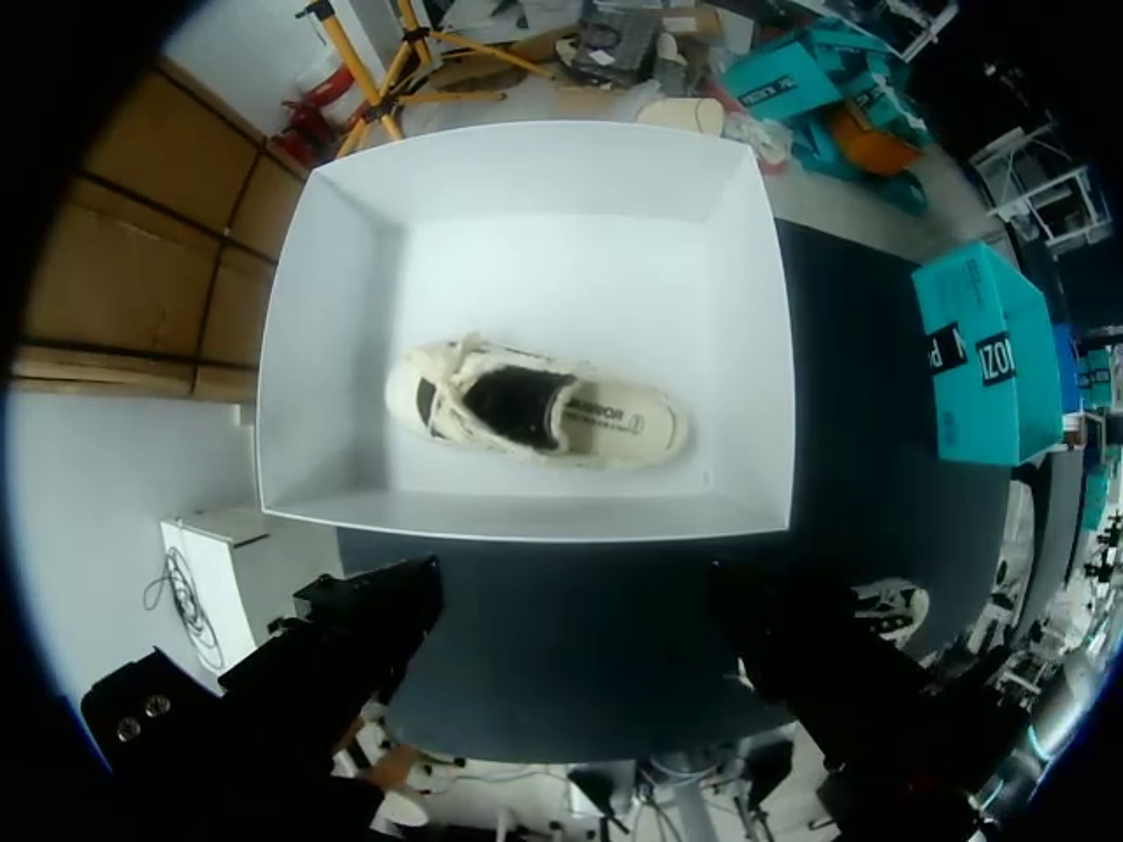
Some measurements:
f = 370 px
How broad is the shoe at (478,393), in millimeters?
Just about 74 millimeters.
I need to know which is nearer the camera, the shoe at (478,393) or the shoebox at (523,235).
The shoe is the nearer one.
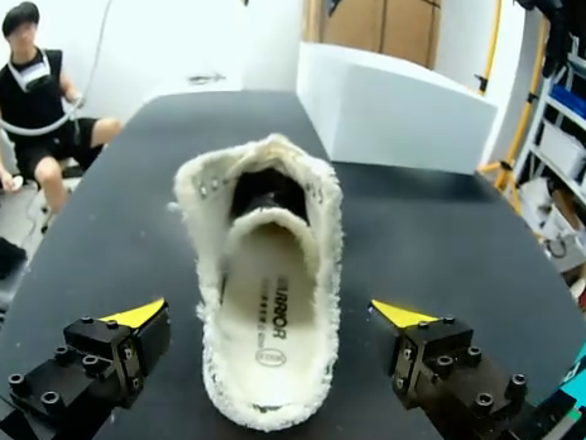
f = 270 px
How broad is the white shoe at (283,190), in millimeters?
Just about 72 millimeters.
I need to know which is nearer the camera, the insole at (272,343) or the white shoe at (283,190).
The insole is the nearer one.
